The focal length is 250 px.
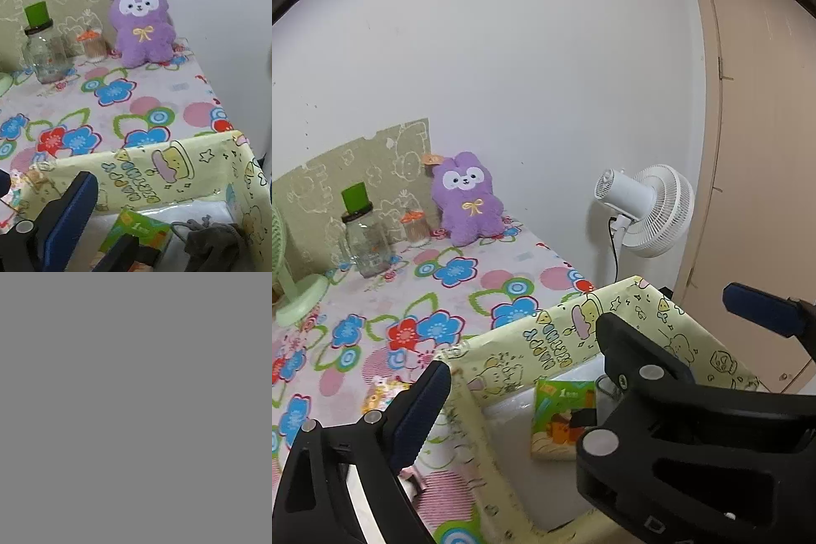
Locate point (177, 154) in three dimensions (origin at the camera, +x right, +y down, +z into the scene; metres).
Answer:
(0.035, 0.016, 0.211)

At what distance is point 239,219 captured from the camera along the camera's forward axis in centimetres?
20.1

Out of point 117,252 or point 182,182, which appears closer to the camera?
point 117,252

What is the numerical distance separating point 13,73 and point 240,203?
28.06 inches

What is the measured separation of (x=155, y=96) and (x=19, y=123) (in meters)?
0.276

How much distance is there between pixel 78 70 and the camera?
592 mm

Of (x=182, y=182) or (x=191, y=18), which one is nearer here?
(x=182, y=182)

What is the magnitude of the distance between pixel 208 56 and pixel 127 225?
60.1cm

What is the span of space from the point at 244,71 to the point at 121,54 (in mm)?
418

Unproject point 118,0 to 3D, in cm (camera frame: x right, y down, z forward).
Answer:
(-5.3, -31.1, 52.5)

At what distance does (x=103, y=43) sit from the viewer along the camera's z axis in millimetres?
588

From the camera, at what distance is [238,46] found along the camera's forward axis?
2.192 ft

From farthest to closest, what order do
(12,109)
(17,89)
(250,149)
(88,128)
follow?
(17,89) → (12,109) → (88,128) → (250,149)

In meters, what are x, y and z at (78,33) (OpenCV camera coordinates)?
(-0.165, -0.273, 0.633)

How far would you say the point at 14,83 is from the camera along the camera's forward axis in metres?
0.625

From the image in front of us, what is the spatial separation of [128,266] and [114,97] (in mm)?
384

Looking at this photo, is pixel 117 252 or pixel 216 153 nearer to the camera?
pixel 117 252

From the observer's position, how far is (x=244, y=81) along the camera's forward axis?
74.6cm

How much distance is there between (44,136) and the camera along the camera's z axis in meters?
0.418

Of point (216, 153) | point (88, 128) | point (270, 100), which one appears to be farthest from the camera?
point (270, 100)

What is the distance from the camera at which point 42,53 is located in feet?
1.705

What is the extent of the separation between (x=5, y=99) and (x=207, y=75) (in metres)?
0.581

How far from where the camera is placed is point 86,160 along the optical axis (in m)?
0.215
